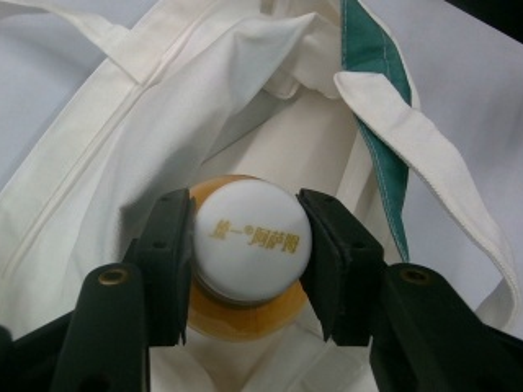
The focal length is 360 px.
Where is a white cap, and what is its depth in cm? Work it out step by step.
Position in the image: (252, 234)
Edges: (253, 180), (253, 301)
Apparent size = 301 - 180 = 121 px
Real size ≈ 3.1 cm
Depth = focal length * real size / apparent size = 360 * 3.1 / 121 = 9.2 cm
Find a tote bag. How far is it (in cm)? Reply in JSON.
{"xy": [214, 95], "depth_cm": 19.0}
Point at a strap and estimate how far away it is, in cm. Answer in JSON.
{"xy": [397, 123], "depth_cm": 17.8}
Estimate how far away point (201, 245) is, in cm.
9.0
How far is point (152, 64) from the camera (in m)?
0.248
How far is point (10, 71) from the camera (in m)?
0.283
